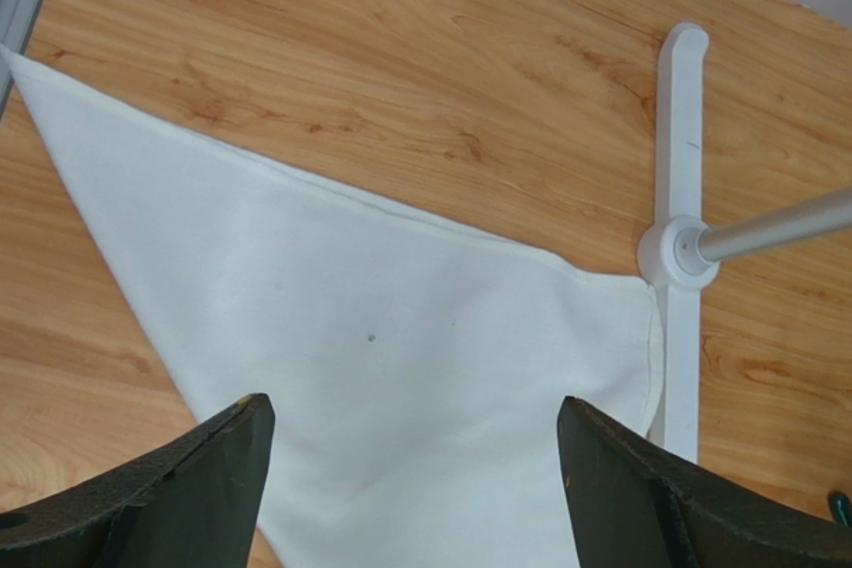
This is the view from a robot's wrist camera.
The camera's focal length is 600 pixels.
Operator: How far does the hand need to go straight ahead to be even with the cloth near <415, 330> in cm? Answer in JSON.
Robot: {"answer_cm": 18.3}
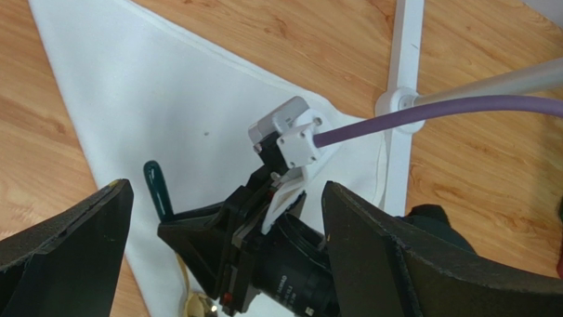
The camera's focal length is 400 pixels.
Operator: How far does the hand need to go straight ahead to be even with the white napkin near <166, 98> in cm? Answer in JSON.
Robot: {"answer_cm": 21.4}
